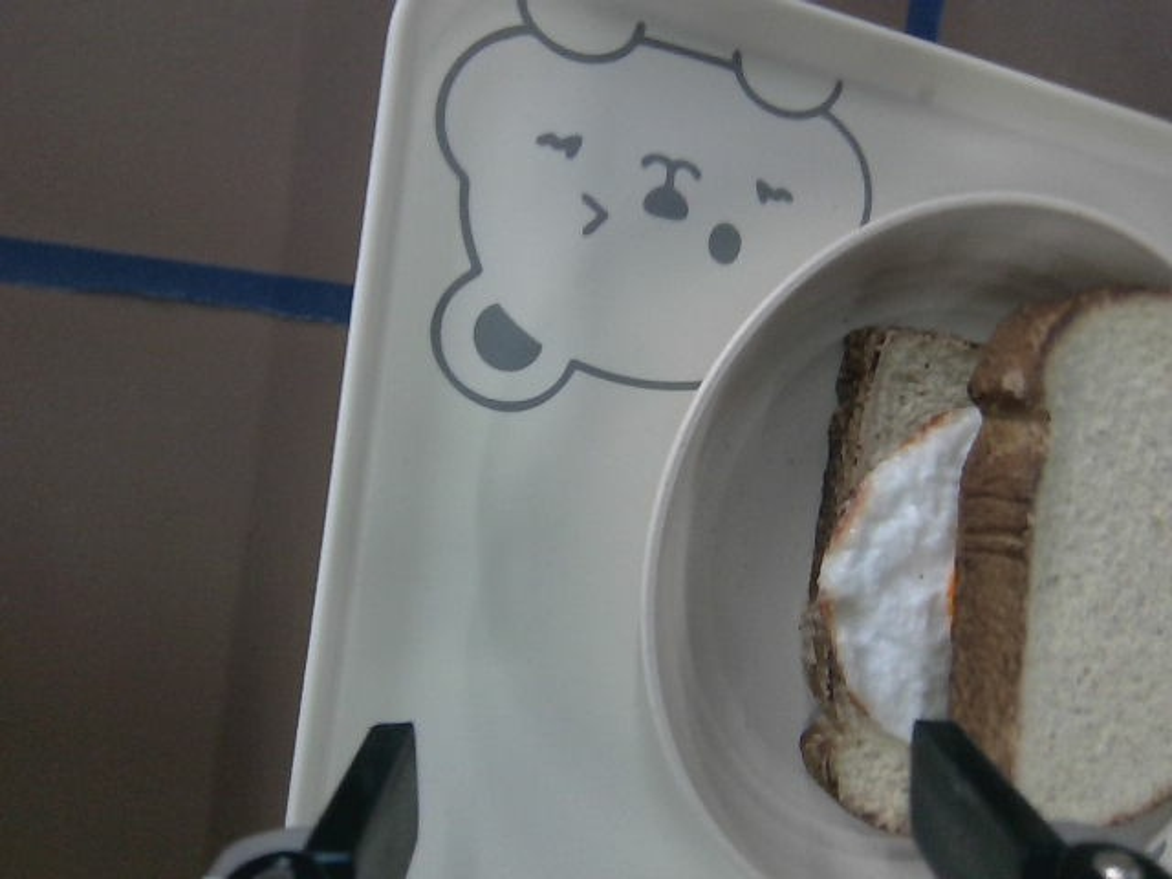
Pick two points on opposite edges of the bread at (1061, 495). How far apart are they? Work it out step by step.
Actual size: about 12.1 cm
Opposite edges: (1061, 303), (1061, 817)
Apparent size = 817 - 303 = 514 px
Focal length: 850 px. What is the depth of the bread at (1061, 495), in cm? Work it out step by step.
Depth = focal length * actual size / apparent size = 850 * 12.1 / 514 = 20.0 cm
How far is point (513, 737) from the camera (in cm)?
21.6
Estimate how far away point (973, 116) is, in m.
0.237
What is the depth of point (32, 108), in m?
0.181
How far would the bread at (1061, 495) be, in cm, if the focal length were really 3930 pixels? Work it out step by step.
Depth = focal length * actual size / apparent size = 3930 * 12.1 / 514 = 92.5 cm
